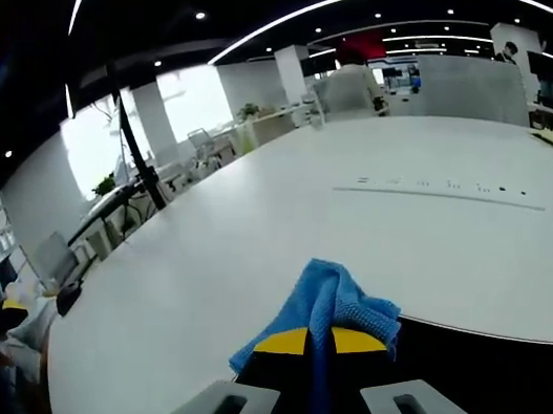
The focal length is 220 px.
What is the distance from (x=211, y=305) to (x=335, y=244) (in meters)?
0.129

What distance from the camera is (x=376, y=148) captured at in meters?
0.413

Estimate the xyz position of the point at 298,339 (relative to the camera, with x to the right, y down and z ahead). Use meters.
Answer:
(0.008, 0.059, 0.087)

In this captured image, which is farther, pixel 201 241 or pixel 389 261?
pixel 201 241

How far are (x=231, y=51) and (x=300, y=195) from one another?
18.676ft

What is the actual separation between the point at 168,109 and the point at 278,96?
3111 mm

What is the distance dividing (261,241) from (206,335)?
0.122 metres

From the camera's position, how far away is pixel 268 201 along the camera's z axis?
33.7cm

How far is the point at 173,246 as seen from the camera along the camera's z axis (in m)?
0.317

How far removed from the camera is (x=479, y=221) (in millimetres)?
147

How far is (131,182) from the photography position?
0.509 metres

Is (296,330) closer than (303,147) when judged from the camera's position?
Yes

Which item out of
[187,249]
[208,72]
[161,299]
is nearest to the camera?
[161,299]

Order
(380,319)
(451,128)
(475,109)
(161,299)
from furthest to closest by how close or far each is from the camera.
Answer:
(475,109) > (451,128) > (161,299) > (380,319)

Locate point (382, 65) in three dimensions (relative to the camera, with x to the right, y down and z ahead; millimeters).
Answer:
(2844, -4252, 4937)

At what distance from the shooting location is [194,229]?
0.345 metres

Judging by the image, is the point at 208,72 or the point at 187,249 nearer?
the point at 187,249

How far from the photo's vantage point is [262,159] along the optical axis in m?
0.605

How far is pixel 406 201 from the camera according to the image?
0.718ft

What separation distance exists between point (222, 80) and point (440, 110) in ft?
17.605

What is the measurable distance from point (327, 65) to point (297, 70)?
256.2 centimetres

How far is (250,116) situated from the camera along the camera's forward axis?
3870mm

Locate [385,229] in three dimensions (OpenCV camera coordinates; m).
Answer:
(0.104, 0.020, 0.192)
